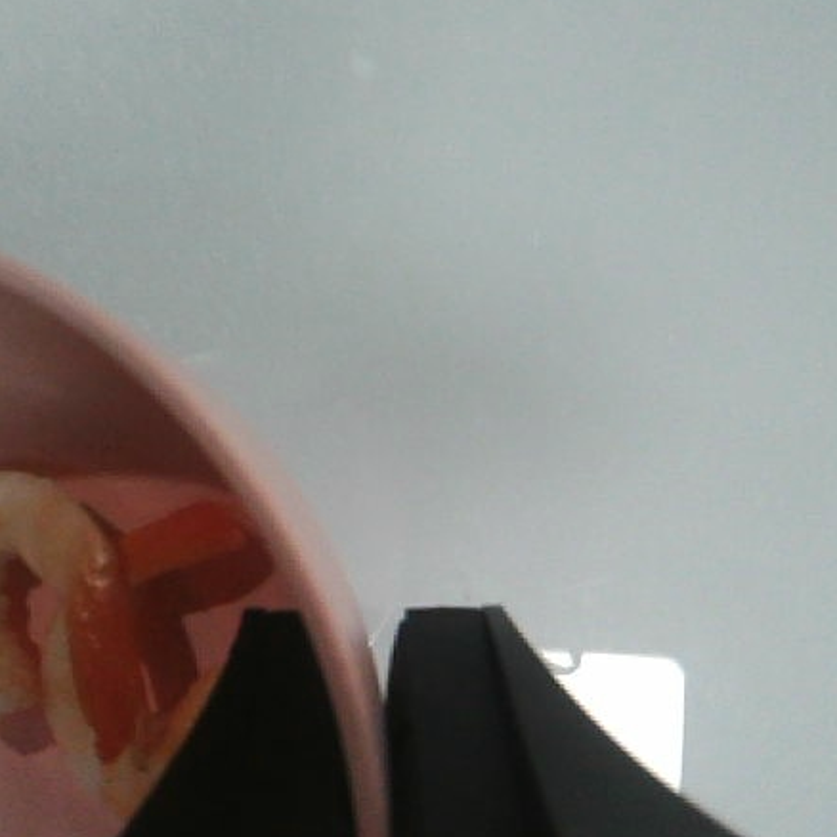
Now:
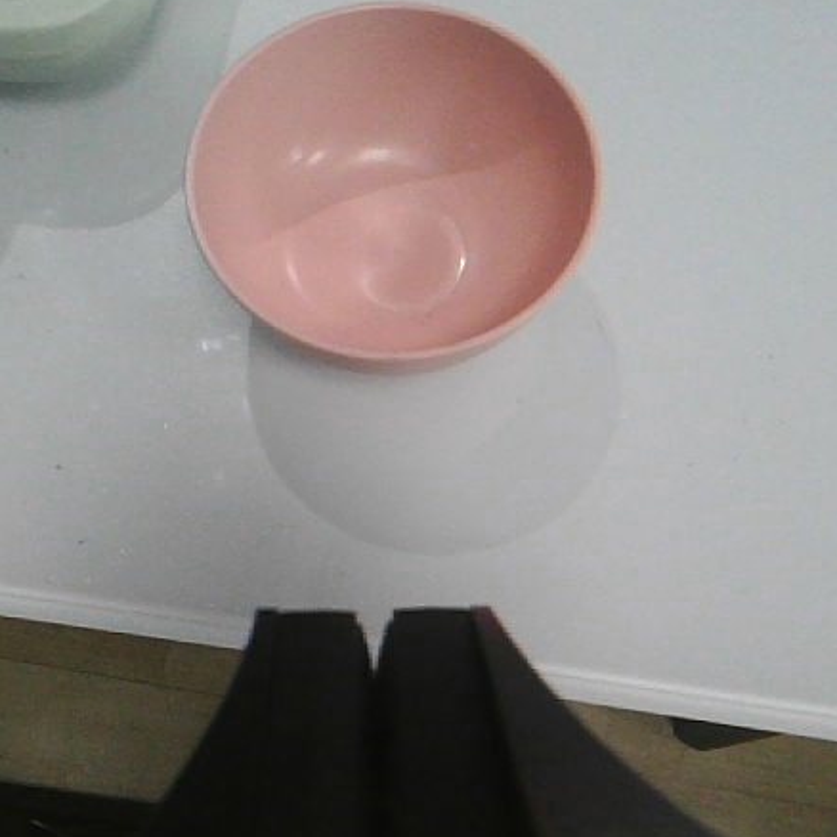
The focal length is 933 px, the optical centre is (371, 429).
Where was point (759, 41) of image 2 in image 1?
[742, 288]
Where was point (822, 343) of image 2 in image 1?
out of view
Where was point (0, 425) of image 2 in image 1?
out of view
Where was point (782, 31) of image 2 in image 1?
[781, 262]
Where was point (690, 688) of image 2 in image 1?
out of view
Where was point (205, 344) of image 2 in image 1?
out of view
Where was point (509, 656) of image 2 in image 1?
on the gripper
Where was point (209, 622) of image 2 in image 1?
out of view
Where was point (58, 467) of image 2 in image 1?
out of view
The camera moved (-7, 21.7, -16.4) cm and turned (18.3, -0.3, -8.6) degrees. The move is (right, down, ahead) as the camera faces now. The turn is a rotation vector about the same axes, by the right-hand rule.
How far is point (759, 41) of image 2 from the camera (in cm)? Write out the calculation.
Same point in image 1: (742, 288)
Lens distortion: small
With the camera's turn undone = (742, 288) rotated by (-18.3, 0.3, 8.6) degrees = (747, 646)
Disparity in y = 646 − 41 = 605 px
Pixels from centre = 646 − 429 = 217 px
Depth = (focal length × move down − pixels from centre × move ahead) / disparity = (933 × 21.7 − 217 × (-16.4)) / 605 = (20246.1 − (-3558.8)) / 605 = 23804.9 / 605 = 39.3 cm
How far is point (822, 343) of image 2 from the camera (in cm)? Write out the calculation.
Same point in image 1: out of view, so can't triangulate
Estimated depth ≈ 34.9 cm
